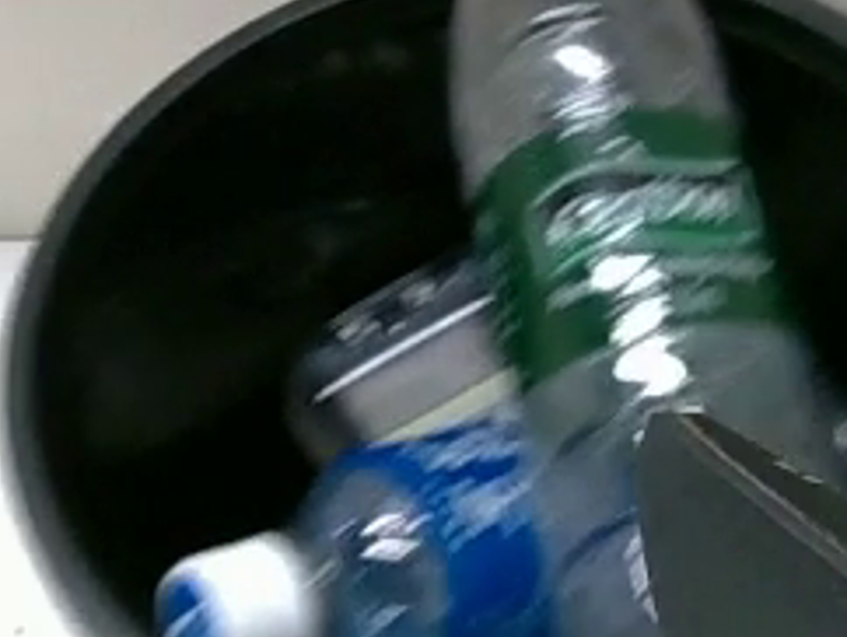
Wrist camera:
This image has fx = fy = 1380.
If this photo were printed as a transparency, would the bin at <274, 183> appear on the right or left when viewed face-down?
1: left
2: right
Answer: 2
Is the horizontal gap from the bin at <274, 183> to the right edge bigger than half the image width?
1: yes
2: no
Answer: 1
